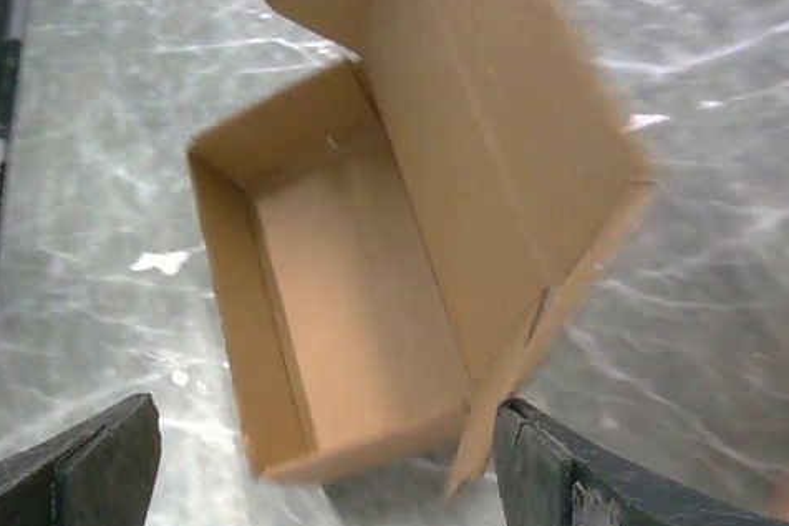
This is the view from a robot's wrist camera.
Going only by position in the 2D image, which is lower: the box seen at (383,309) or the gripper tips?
The gripper tips

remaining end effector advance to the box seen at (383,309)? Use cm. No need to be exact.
About 13 centimeters

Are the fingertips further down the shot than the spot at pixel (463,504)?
No

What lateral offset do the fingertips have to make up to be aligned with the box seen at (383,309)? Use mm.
Right by 19 millimeters

